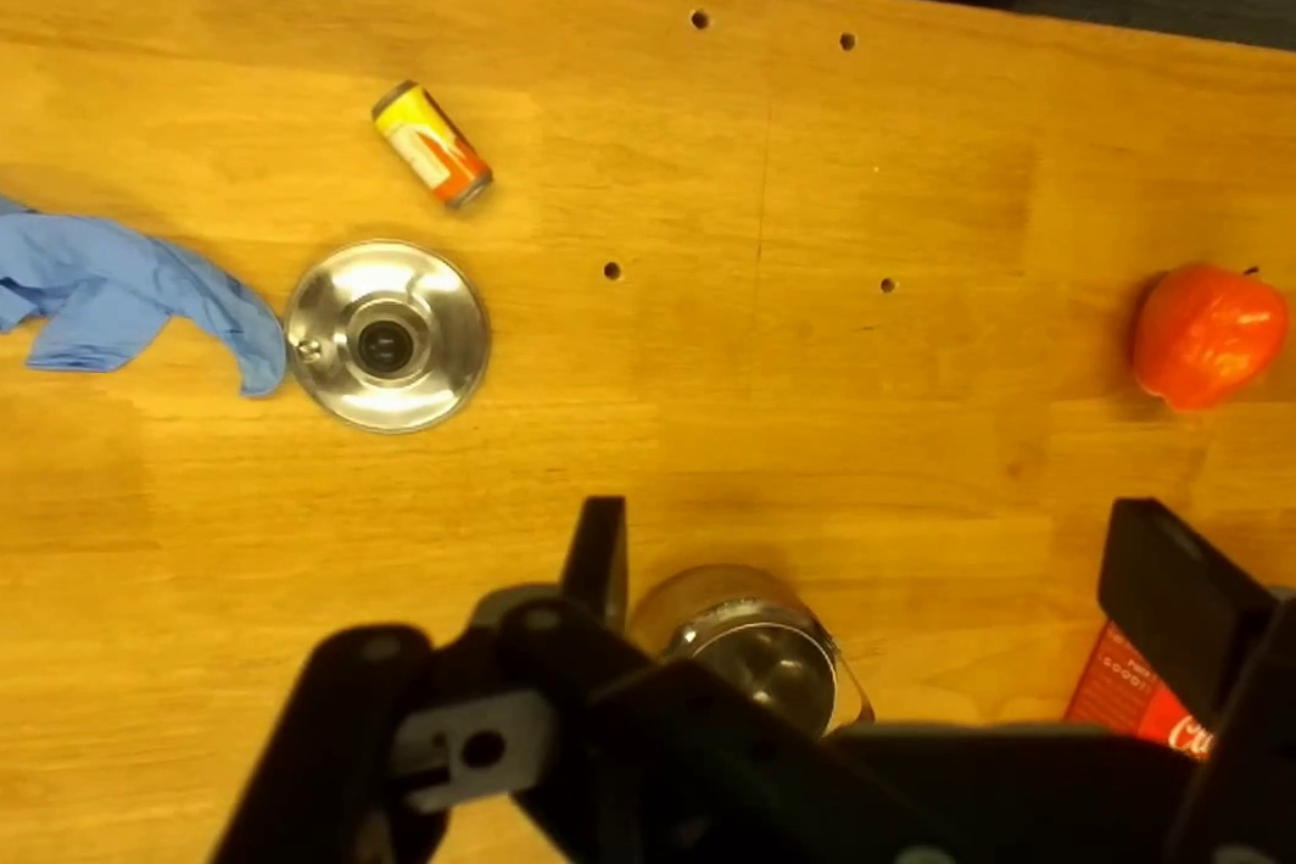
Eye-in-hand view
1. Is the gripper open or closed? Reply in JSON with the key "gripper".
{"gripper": "open"}
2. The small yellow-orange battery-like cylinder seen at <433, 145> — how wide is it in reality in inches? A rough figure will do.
The small yellow-orange battery-like cylinder seen at <433, 145>: about 1 inch.
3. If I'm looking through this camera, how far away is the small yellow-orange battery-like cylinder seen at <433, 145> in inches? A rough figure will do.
16 inches from the camera.
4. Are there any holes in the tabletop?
Yes, several small ones.
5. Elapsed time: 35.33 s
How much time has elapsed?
35.33 s
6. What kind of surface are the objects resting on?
A wooden tabletop.
